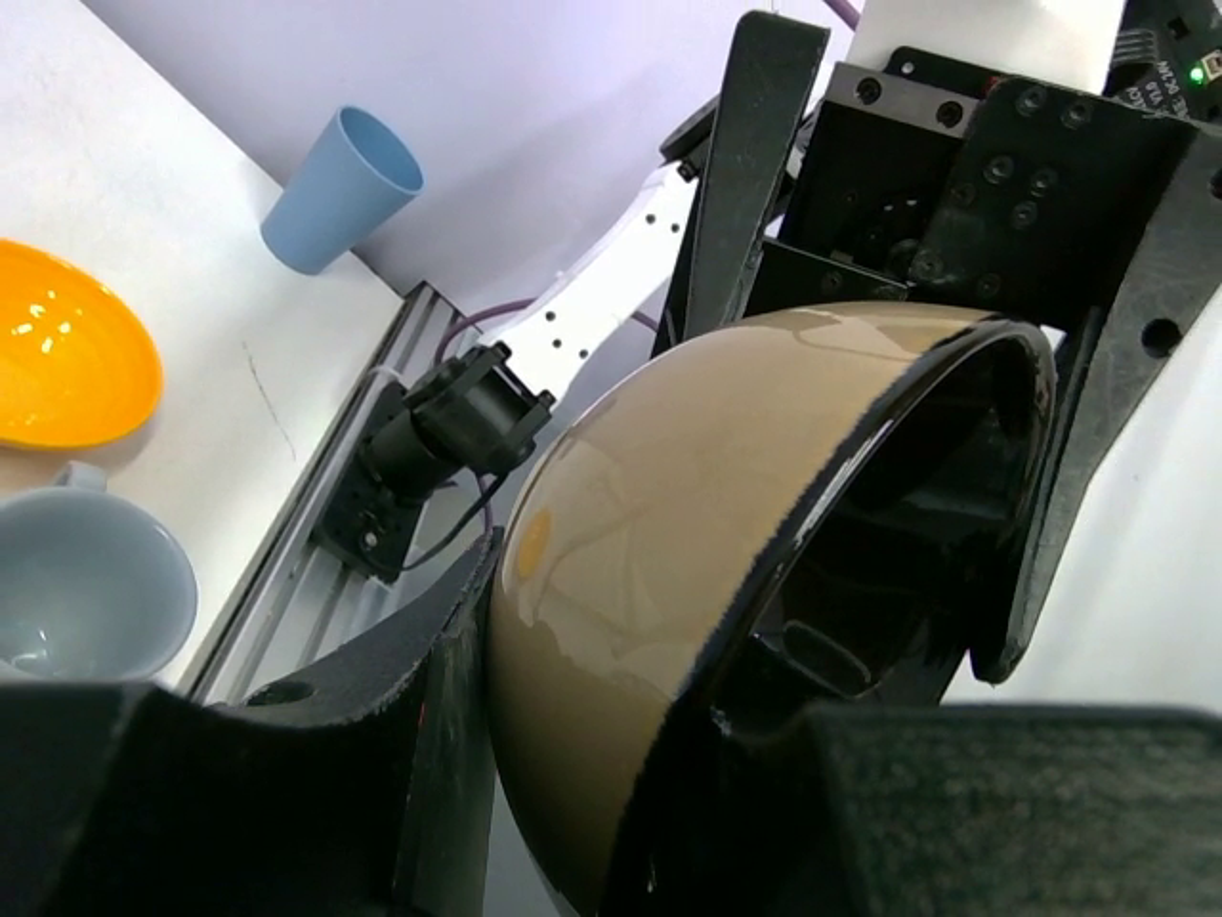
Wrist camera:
Question: Suppose wrapping paper unrolled sideways across the frame reached the pale grey-blue mug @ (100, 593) first and the blue cup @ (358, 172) second. Which edge, right or left, did it start at?
Answer: Left

Question: If the two objects switched spots, which would shift left in the camera's view, the pale grey-blue mug or the blue cup?
Answer: The blue cup

